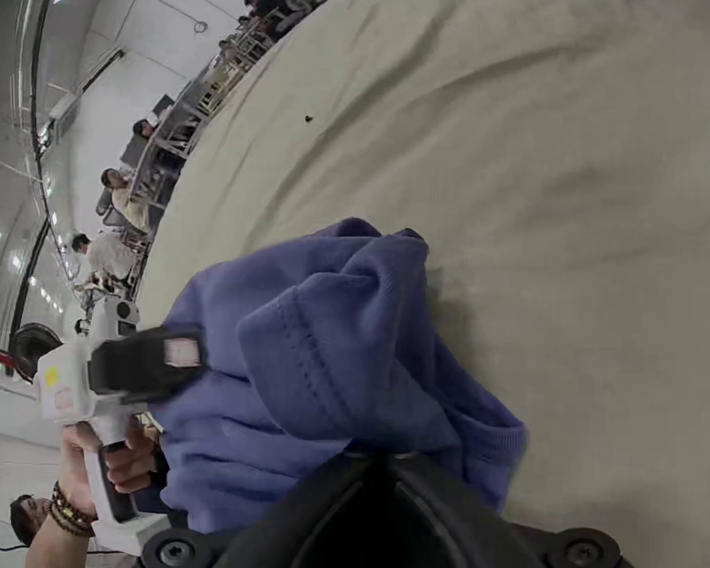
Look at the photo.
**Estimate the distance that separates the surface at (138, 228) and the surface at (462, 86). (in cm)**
I get 306.8 centimeters.

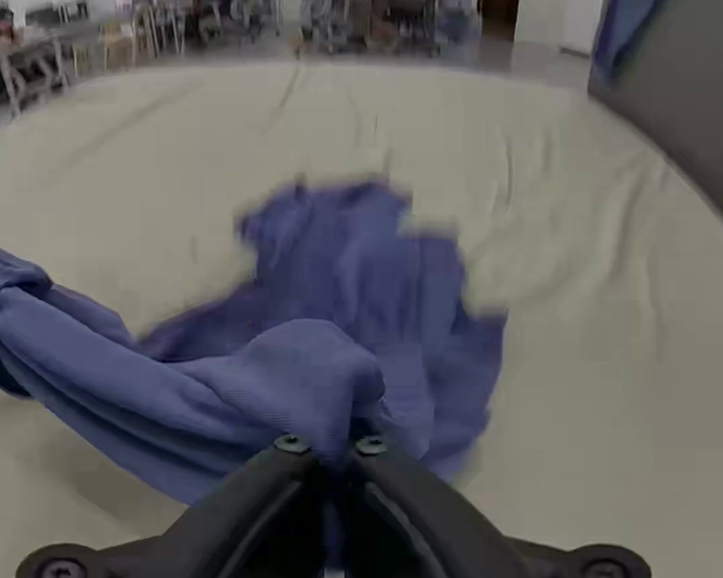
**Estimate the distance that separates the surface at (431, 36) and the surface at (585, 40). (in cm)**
I get 401.1 centimeters.

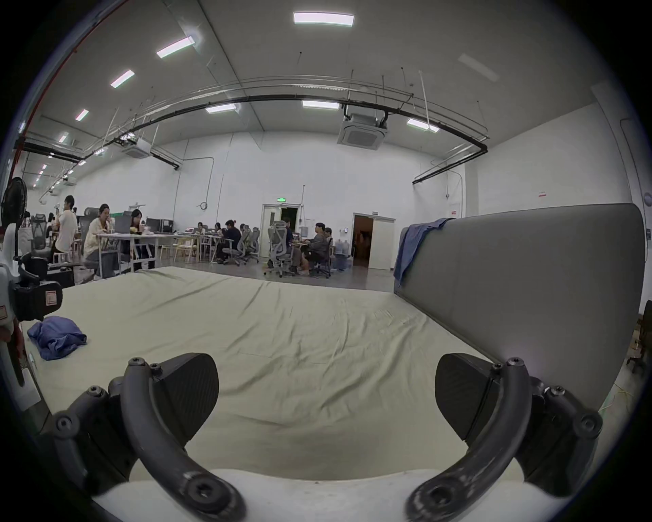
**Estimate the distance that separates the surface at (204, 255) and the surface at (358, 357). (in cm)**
I get 584.8 centimeters.

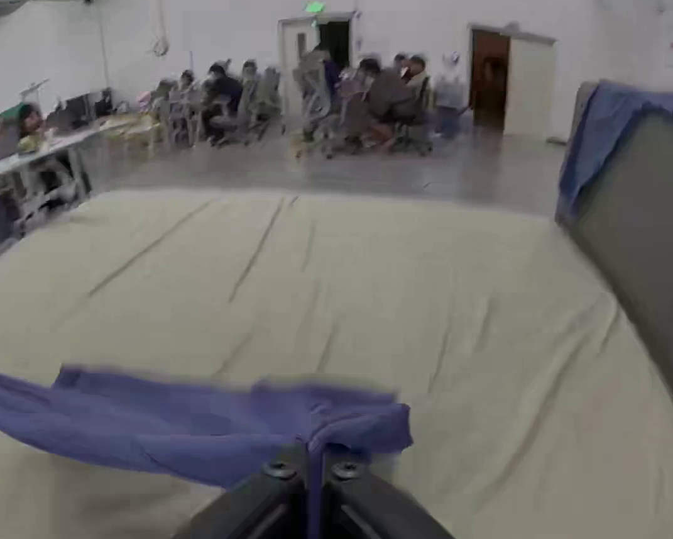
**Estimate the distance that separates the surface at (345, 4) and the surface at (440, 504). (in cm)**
I get 724.7 centimeters.

